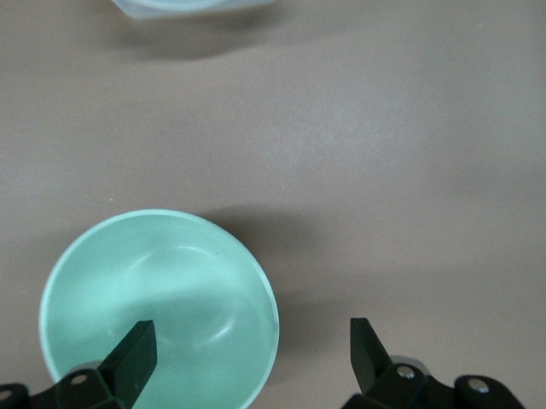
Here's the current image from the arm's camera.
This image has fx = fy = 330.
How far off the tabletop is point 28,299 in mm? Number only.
0
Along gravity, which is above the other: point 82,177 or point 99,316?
point 99,316
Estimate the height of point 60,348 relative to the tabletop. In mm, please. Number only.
42
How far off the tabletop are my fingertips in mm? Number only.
68
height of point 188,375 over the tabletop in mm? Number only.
16
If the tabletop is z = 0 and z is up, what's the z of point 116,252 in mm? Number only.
22
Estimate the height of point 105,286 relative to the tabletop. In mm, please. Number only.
18
